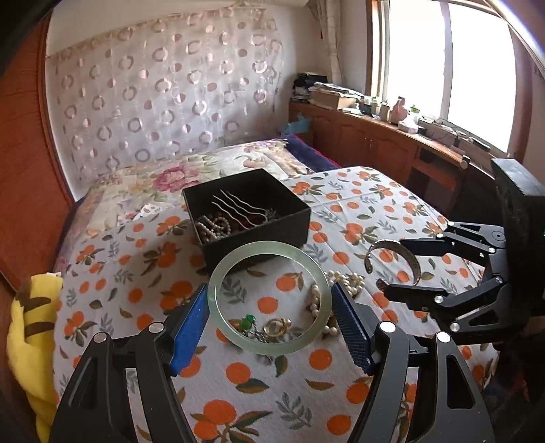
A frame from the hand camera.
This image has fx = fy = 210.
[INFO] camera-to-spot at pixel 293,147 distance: 1.32 m
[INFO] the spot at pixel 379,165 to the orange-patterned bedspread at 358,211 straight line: 1.29 m
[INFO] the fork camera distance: not in frame
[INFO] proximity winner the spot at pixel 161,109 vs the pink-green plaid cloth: no pink-green plaid cloth in this image
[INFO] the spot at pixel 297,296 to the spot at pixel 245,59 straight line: 2.18 m
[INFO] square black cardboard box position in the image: 252,211
